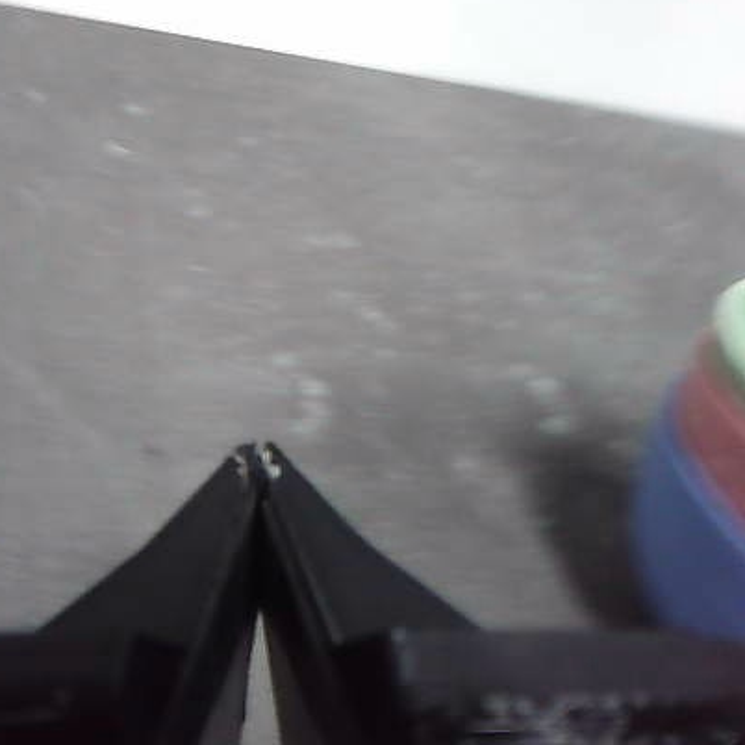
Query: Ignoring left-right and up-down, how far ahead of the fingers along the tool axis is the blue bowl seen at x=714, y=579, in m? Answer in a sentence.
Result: Looking down the gripper's axis, the fingertips are behind the blue bowl seen at x=714, y=579 by 0.08 m.
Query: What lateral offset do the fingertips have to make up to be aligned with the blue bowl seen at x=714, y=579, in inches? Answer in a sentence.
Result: The lateral move that lines the hand up with the blue bowl seen at x=714, y=579 is 5 in right.
